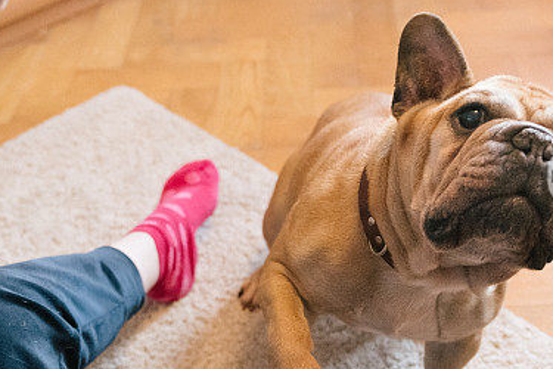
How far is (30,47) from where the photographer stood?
222cm

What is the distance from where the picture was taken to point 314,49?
208cm

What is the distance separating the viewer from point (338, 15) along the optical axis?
2226 millimetres

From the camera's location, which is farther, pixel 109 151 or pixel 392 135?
pixel 109 151

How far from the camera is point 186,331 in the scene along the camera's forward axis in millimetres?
1359

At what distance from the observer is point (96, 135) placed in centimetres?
181

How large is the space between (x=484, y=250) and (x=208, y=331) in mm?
640

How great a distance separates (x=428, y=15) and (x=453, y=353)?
46cm

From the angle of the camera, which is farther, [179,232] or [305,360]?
[179,232]

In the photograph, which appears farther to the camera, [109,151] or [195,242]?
[109,151]

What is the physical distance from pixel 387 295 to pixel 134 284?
0.44 meters

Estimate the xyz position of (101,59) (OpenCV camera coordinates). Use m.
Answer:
(-0.48, -0.34, 2.14)

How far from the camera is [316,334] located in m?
1.33

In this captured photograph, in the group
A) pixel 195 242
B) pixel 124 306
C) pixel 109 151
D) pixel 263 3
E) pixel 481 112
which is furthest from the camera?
pixel 263 3

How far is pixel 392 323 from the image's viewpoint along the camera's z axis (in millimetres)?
1024

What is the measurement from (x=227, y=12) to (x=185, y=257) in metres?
1.11

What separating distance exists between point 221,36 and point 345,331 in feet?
3.70

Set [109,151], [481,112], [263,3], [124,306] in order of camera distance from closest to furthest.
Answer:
[481,112] < [124,306] < [109,151] < [263,3]

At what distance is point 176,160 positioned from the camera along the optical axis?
1.72 metres

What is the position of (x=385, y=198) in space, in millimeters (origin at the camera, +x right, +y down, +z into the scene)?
(135, 17, 963)

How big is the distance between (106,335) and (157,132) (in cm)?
76

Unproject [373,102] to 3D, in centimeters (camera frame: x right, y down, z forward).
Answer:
(17, -14, 132)

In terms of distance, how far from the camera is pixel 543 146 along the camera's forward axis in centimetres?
81
